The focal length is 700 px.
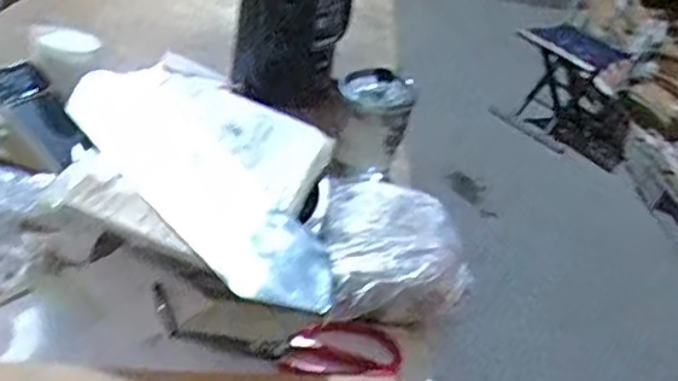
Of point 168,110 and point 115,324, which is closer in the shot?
point 115,324

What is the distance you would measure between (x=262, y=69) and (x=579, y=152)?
1670 millimetres

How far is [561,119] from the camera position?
8.843ft

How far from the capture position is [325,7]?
885mm

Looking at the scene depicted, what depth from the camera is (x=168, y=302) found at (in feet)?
1.99

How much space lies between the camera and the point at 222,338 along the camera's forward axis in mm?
589

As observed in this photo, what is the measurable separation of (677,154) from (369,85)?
1.76 m

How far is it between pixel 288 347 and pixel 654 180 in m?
1.93

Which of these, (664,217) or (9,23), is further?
(664,217)

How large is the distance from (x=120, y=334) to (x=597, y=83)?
2.42 m

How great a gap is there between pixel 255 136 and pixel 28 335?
0.899 ft

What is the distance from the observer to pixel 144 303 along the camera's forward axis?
0.59 metres

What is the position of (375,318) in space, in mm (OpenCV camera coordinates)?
(32, 113, 617)

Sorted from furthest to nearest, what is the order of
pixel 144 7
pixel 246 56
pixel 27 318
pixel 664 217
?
1. pixel 664 217
2. pixel 144 7
3. pixel 246 56
4. pixel 27 318

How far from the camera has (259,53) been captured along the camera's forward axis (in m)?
0.94

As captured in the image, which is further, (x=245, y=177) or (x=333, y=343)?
(x=245, y=177)

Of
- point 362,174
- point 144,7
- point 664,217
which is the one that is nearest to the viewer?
point 362,174

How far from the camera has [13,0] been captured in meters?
1.04

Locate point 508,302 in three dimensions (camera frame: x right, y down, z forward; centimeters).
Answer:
(35.3, 23.2, 146.3)

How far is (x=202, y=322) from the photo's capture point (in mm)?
601

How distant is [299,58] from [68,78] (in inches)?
11.55

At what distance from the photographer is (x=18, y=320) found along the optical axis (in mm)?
568

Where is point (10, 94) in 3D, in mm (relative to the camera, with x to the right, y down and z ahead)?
(-330, -96, 704)
